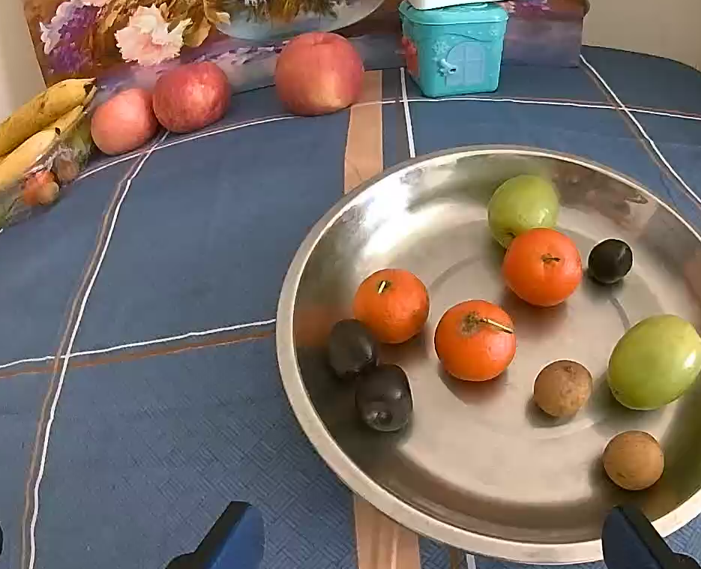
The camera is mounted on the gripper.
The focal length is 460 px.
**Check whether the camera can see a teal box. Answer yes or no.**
Yes

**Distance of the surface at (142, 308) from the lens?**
275 mm

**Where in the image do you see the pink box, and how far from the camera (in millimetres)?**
Pink box not visible

